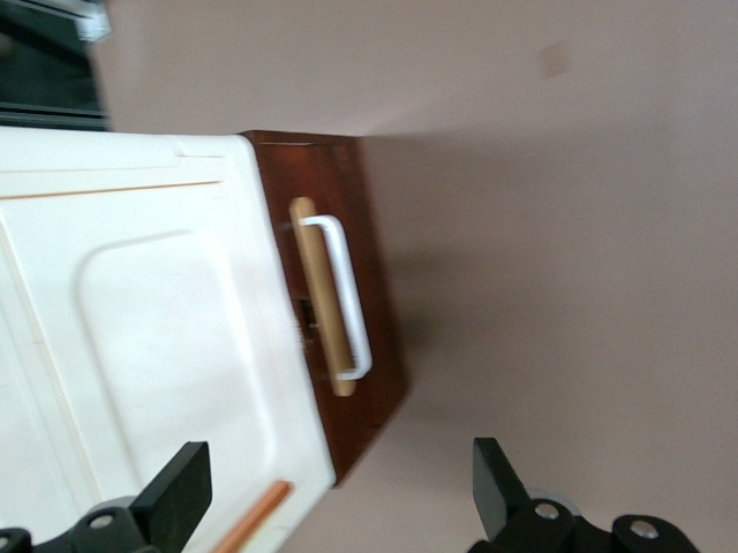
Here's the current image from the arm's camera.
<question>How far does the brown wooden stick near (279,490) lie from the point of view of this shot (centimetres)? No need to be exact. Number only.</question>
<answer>38</answer>
